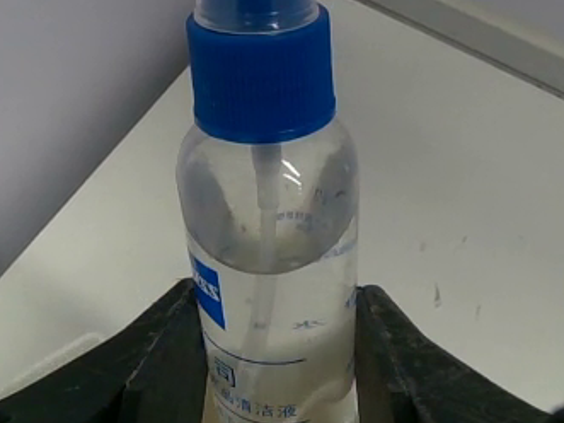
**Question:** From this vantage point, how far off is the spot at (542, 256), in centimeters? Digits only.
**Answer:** 31.6

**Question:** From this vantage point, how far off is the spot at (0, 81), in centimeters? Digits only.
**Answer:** 29.4

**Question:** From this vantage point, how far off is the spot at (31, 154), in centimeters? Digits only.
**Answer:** 33.2

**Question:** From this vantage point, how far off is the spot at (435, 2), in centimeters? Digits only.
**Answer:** 41.6

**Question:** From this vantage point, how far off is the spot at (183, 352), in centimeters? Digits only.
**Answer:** 11.6

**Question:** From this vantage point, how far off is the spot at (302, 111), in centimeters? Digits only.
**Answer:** 10.6

